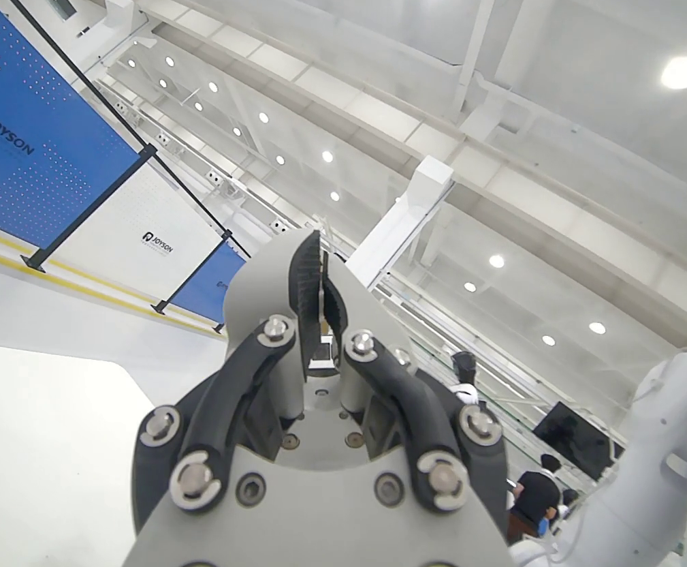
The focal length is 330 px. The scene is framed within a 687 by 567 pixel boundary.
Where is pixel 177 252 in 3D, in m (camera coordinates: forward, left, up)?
(3.004, 1.578, 0.291)

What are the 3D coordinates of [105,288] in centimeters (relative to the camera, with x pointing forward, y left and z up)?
(259.0, 198.1, -4.8)

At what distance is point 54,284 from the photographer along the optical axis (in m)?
1.998

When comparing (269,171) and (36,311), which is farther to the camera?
(269,171)

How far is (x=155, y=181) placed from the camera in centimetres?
234.4

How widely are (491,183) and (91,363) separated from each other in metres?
6.728

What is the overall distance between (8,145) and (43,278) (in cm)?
84.1

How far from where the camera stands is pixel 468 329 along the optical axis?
8.353 metres

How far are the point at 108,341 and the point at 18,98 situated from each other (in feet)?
4.758

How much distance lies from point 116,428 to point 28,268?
83.14 inches

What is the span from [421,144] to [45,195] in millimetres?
6069

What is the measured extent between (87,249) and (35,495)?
2526 millimetres

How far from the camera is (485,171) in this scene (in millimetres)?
6161

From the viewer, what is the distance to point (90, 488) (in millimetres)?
389

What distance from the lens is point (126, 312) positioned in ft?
8.490

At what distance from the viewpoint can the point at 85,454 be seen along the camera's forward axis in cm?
42.2

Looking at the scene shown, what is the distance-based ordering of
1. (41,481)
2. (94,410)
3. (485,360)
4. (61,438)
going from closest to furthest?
1. (41,481)
2. (61,438)
3. (94,410)
4. (485,360)

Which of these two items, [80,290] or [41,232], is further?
[80,290]

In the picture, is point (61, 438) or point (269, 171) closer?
point (61, 438)

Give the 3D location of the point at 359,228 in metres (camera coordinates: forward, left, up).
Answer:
(8.522, -0.408, 1.441)

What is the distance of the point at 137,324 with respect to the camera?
257.3 cm

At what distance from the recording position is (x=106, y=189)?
6.818ft

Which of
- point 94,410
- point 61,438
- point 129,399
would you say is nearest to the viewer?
point 61,438
